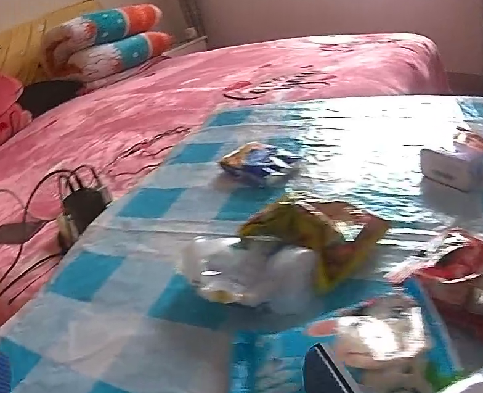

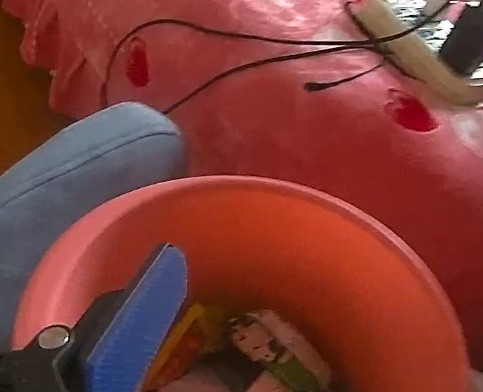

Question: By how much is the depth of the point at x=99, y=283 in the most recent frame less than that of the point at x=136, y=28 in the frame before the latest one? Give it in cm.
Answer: 185.6

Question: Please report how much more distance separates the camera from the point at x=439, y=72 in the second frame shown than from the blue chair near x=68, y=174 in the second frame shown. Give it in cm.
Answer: 11.0

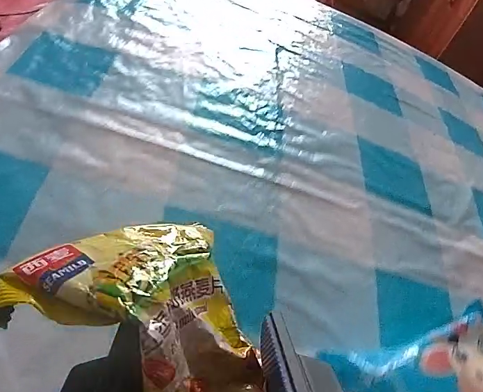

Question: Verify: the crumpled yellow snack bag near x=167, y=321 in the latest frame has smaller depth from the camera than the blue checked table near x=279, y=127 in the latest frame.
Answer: Yes

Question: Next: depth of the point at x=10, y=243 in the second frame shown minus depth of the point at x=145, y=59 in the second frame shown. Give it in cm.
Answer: -19.6

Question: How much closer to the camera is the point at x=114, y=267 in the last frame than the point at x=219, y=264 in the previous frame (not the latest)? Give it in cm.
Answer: 18.8

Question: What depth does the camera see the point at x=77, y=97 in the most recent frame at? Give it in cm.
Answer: 22.2

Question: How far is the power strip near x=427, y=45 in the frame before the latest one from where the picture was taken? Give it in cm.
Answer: 39.9

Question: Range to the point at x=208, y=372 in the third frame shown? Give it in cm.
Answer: 9.8

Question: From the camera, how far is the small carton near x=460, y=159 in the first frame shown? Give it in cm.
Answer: 27.5

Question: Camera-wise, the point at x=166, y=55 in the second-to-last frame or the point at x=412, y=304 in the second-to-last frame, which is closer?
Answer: point at x=412, y=304 in the second-to-last frame

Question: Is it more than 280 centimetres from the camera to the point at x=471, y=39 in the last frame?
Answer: No

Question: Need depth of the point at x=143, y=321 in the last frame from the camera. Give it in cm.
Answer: 8.6

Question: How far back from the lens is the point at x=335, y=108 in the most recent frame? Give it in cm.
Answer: 31.0

